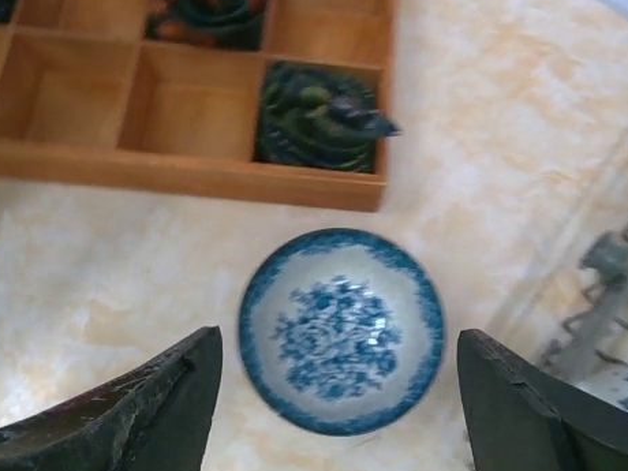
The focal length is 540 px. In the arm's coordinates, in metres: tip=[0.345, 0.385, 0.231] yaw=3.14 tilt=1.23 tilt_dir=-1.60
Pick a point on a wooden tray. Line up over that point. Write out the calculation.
Wooden tray: pixel (63, 92)
Spot straight below the gripper: (319, 405)
Gap right in the image ~ -0.192 m
Gap up in the image ~ 0.223 m
Image right, in the arm's axes = (cos(yaw), sin(yaw)) = (cos(3.14), sin(3.14)) = (-1.000, 0.002)
Image up, in the arm's axes = (-sin(yaw), cos(yaw)) = (-0.002, -1.000)
Move = gap right * image right + gap up * image up = -0.192 * (-1.000, 0.002) + 0.223 * (-0.002, -1.000) = (0.192, -0.223) m
Target = tip + move = (0.345, 0.385) + (0.192, -0.223) = (0.537, 0.162) m
Length of the move = sqrt(0.192**2 + (-0.223)**2) = 0.294 m
Lined up to begin with (within 0.02 m)? 0.294 >= 0.02, so no
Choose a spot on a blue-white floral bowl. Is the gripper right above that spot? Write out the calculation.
Blue-white floral bowl: pixel (340, 317)
Spot straight below the gripper: (319, 405)
Gap right in the image ~ 0.013 m
Gap up in the image ~ 0.058 m
Image right, in the arm's axes = (cos(yaw), sin(yaw)) = (cos(3.14), sin(3.14)) = (-1.000, 0.002)
Image up, in the arm's axes = (-sin(yaw), cos(yaw)) = (-0.002, -1.000)
Move = gap right * image right + gap up * image up = 0.013 * (-1.000, 0.002) + 0.058 * (-0.002, -1.000) = (-0.013, -0.058) m
Target = tip + move = (0.345, 0.385) + (-0.013, -0.058) = (0.332, 0.327) m
Length of the move = sqrt((-0.013)**2 + (-0.058)**2) = 0.059 m
Lined up (within 0.02 m)? 0.059 >= 0.02, so no
